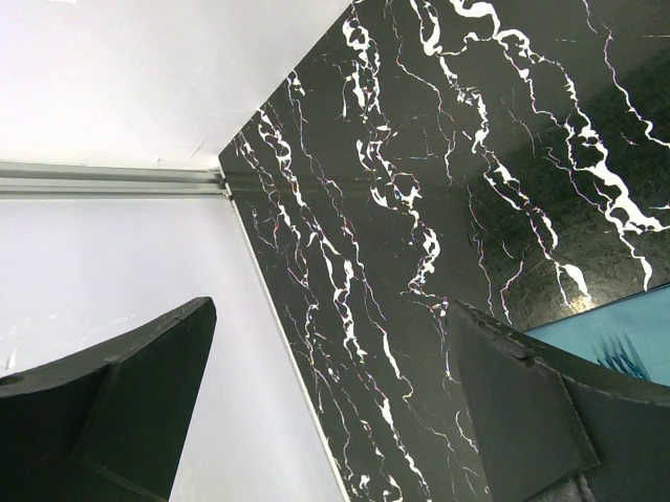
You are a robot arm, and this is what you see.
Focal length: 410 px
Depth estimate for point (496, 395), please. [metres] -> 0.105 metres or so.
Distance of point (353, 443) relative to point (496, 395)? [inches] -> roughly 16.7 inches
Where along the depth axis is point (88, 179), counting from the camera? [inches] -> Looks like 19.3 inches.
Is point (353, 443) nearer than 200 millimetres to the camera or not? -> No.
